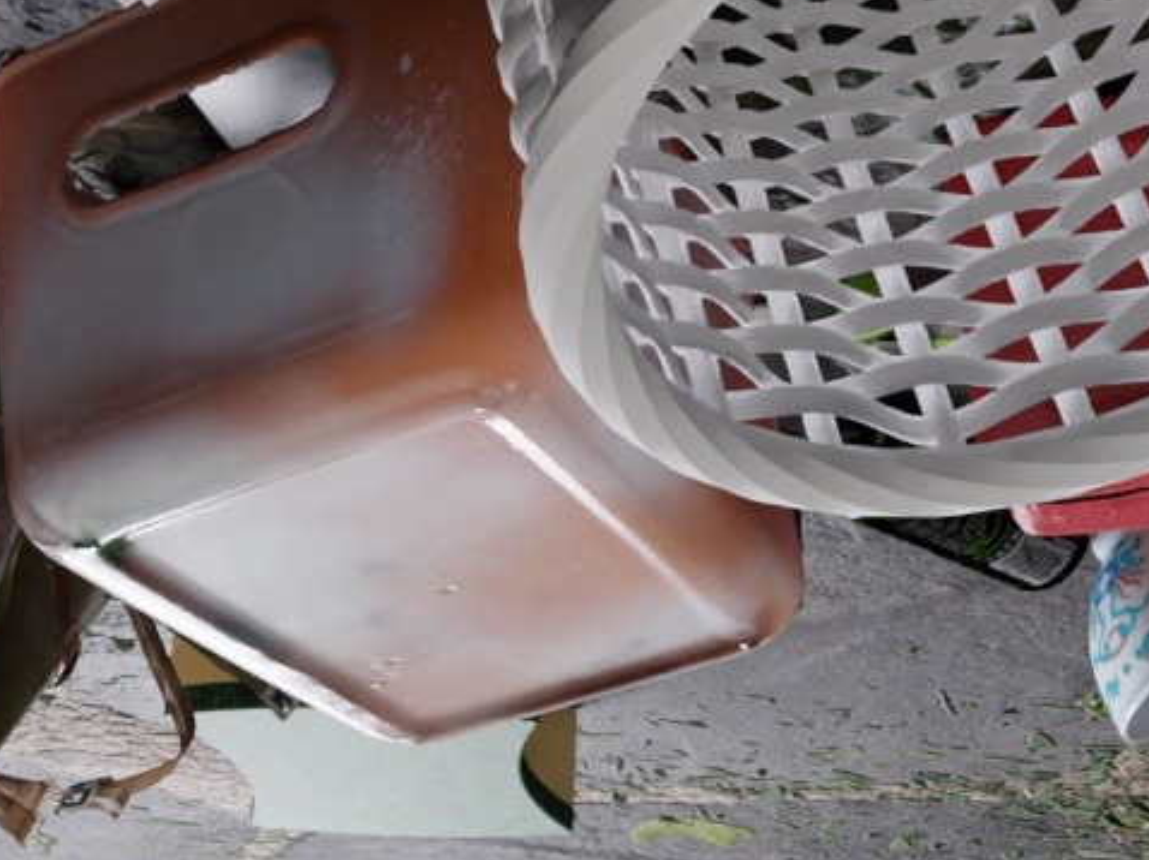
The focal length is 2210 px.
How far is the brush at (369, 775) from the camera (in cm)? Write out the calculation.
Opposite edges: (199, 730), (573, 798)
Real size across the view ≈ 21.2 cm
Apparent size = sqrt((573 - 199)^2 + (798 - 730)^2) = 380 px
Distance from the camera = focal length * real size / apparent size = 2210 * 21.2 / 380 = 123.3 cm
